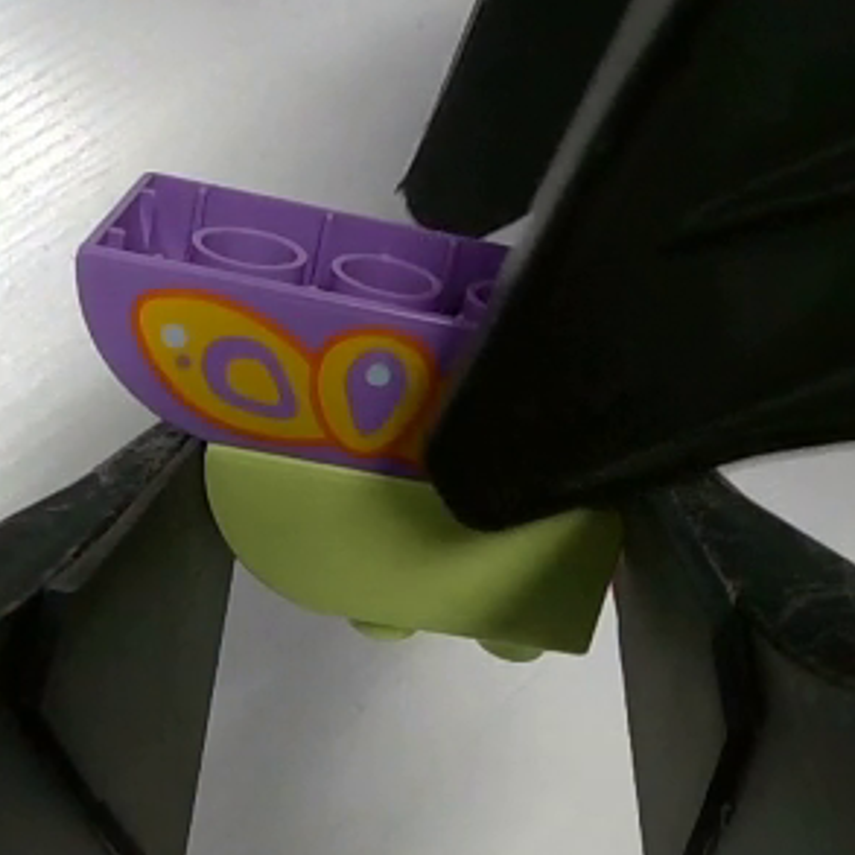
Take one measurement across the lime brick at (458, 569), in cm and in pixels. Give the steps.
Physical size ≈ 4.4 cm
Endpoints: (219, 527), (602, 595)
Size in pixels = √((602 − 219)² + (595 − 527)²) = 389 px
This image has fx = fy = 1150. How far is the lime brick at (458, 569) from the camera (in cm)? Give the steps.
Distance = focal length × physical size / size in pixels = 1150 × 4.4 / 389 = 13.0 cm
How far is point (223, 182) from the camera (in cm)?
25.5
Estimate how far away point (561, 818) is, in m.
0.279
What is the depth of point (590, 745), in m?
0.285
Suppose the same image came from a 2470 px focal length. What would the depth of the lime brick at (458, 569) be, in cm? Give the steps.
Distance = focal length × physical size / size in pixels = 2470 × 4.4 / 389 = 27.9 cm
